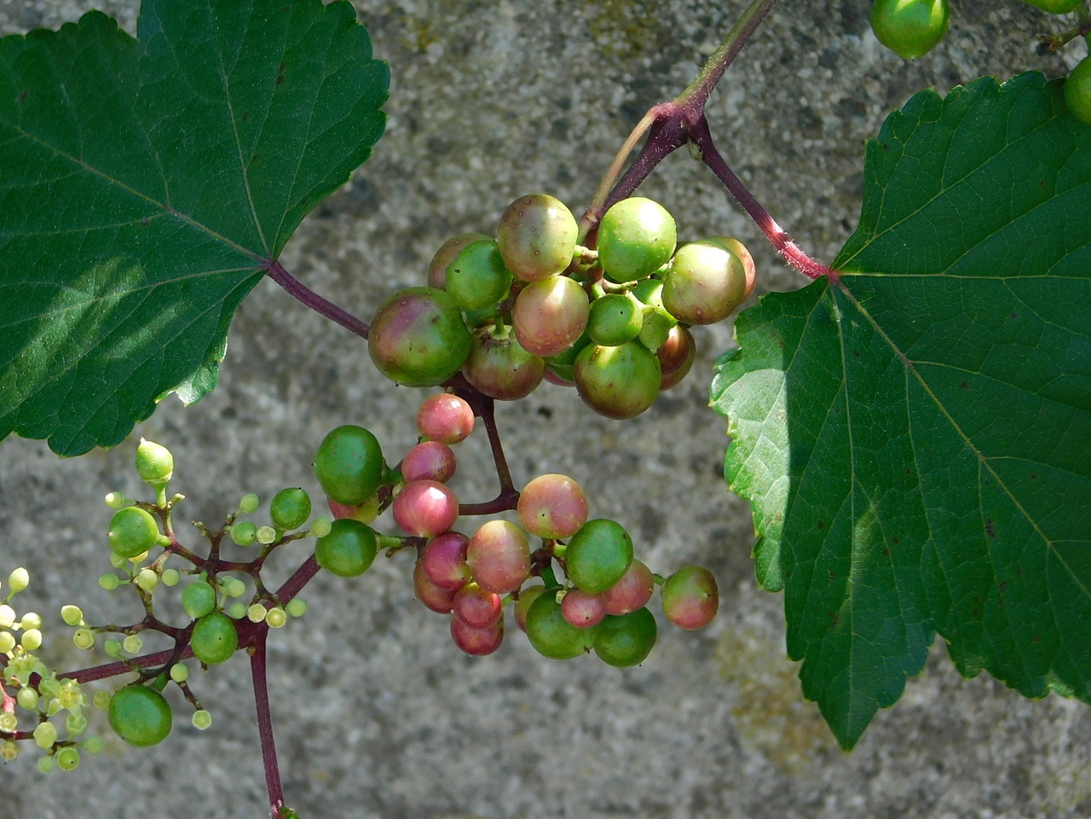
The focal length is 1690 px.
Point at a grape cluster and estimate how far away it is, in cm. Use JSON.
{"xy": [501, 550], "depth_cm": 17.1}
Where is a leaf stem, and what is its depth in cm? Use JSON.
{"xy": [314, 299], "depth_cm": 18.9}
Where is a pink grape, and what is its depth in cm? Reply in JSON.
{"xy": [550, 315], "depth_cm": 16.8}
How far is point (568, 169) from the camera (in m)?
0.253
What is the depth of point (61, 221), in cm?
19.1
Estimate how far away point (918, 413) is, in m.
0.182
